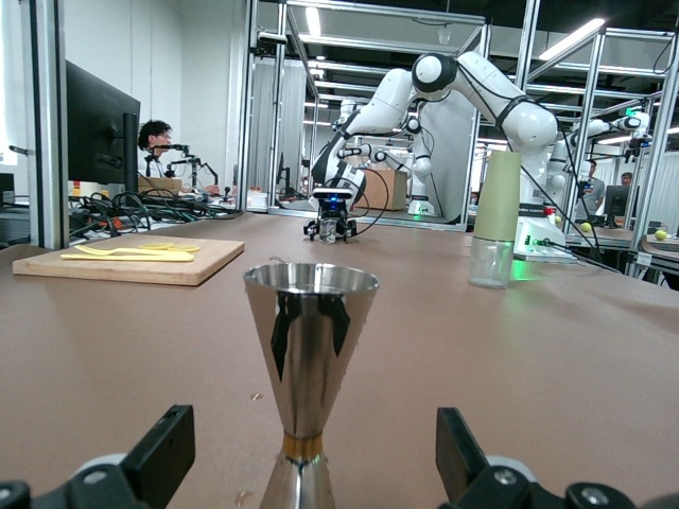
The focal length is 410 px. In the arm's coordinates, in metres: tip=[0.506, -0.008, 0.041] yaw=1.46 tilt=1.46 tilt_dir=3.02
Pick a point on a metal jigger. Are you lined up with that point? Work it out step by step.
Metal jigger: at (310, 306)
Spot straight below the gripper: (317, 414)
Error right in the picture ≈ -0.003 m
Error up in the picture ≈ -0.035 m, ignoring height (the point only appears above the landing spot because of the viewpoint)
Picture right, in the arm's axes = (cos(yaw), sin(yaw)) = (cos(1.46), sin(1.46)) = (0.111, 0.994)
Picture up, in the arm's axes = (-sin(yaw), cos(yaw)) = (-0.994, 0.111)
Move = error right × picture right + error up × picture up = -0.003 × (0.111, 0.994) + (-0.035) × (-0.994, 0.111) = (0.034, -0.007) m
New position = tip + move = (0.506, -0.008) + (0.034, -0.007) = (0.540, -0.015) m
Distance to move = √(0.034² + (-0.007)²) = 0.035 m
Lined up (within 0.02 m)? 0.035 ≥ 0.02, so no
